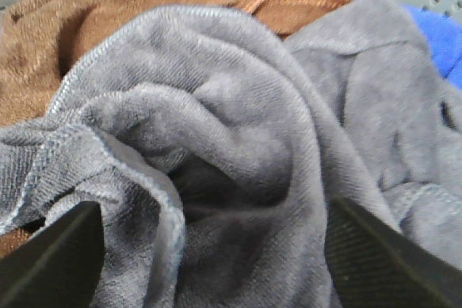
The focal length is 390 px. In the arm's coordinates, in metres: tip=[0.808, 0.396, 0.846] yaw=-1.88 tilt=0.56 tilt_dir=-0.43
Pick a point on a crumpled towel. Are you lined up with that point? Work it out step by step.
Crumpled towel: pixel (223, 151)
Spot straight below the gripper: (205, 221)
Offset right in the image ≈ 0.007 m
Offset up in the image ≈ 0.027 m
Image right, in the arm's axes = (cos(yaw), sin(yaw)) = (cos(-1.88), sin(-1.88)) = (-0.304, -0.953)
Image up, in the arm's axes = (-sin(yaw), cos(yaw)) = (0.953, -0.304)
Move = offset right × image right + offset up × image up = 0.007 × (-0.304, -0.953) + 0.027 × (0.953, -0.304) = (0.024, -0.015) m
Target = tip + move = (0.808, 0.396) + (0.024, -0.015) = (0.832, 0.381) m
Length of the move = √(0.024² + (-0.015)²) = 0.028 m
Lined up (within 0.02 m)? 0.028 ≥ 0.02, so no
